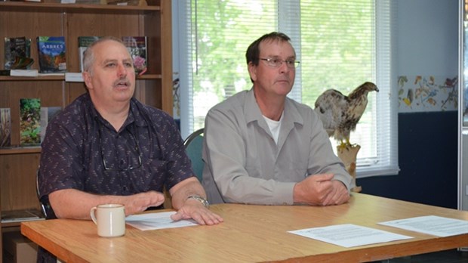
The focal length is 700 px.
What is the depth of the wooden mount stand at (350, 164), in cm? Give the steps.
Edge pixels: (350, 143), (351, 190)
Real size ≈ 30.6 cm
Apparent size = sqrt((351 - 350)^2 + (190 - 143)^2) = 47 px
Depth = focal length * real size / apparent size = 700 * 30.6 / 47 = 455.7 cm
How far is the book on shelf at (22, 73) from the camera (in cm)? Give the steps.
Edge pixels: (9, 73), (38, 73)
Real size ≈ 16.3 cm
Apparent size = 38 - 9 = 29 px
Depth = focal length * real size / apparent size = 700 * 16.3 / 29 = 393.4 cm
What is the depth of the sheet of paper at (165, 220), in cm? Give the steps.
Edge pixels: (127, 225), (189, 219)
Real size ≈ 19.8 cm
Apparent size = sqrt((189 - 127)^2 + (225 - 219)^2) = 62 px
Depth = focal length * real size / apparent size = 700 * 19.8 / 62 = 223.5 cm
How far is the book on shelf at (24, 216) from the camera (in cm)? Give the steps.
Edge pixels: (0, 218), (42, 214)
Real size ≈ 24.9 cm
Apparent size = sqrt((42 - 0)^2 + (218 - 214)^2) = 42 px
Depth = focal length * real size / apparent size = 700 * 24.9 / 42 = 415.0 cm
